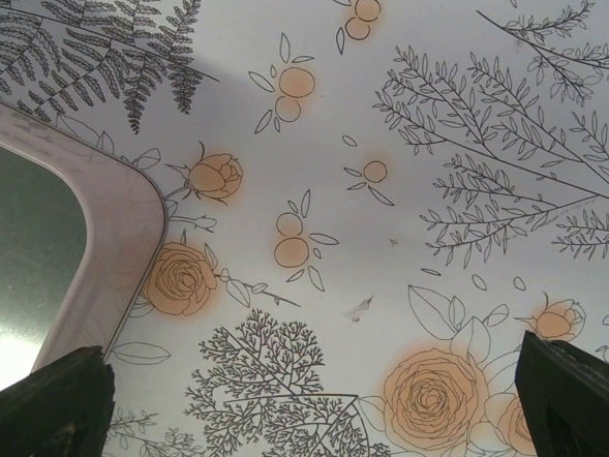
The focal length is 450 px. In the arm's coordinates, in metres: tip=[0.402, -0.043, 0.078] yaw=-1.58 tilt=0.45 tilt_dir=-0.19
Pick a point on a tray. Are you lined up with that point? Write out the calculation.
Tray: pixel (115, 232)
Spot straight below the gripper: (310, 305)
Error right in the image: about -0.052 m
Error up in the image: about 0.030 m
Image right, in the arm's axes = (cos(yaw), sin(yaw)) = (cos(-1.58), sin(-1.58)) = (-0.009, -1.000)
Image up, in the arm's axes = (-sin(yaw), cos(yaw)) = (1.000, -0.009)
Move = error right * image right + error up * image up = -0.052 * (-0.009, -1.000) + 0.030 * (1.000, -0.009) = (0.030, 0.052) m
Target = tip + move = (0.402, -0.043) + (0.030, 0.052) = (0.432, 0.009) m
Distance to move = sqrt(0.030^2 + 0.052^2) = 0.060 m
Lined up (within 0.02 m)? 0.060 >= 0.02, so no
